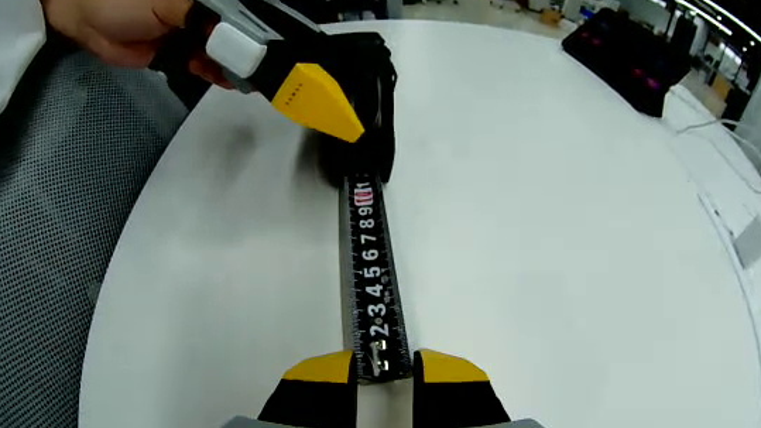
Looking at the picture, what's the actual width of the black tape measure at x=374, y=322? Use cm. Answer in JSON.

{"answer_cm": 2.5}

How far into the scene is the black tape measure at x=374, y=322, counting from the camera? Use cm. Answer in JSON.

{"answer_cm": 11.7}

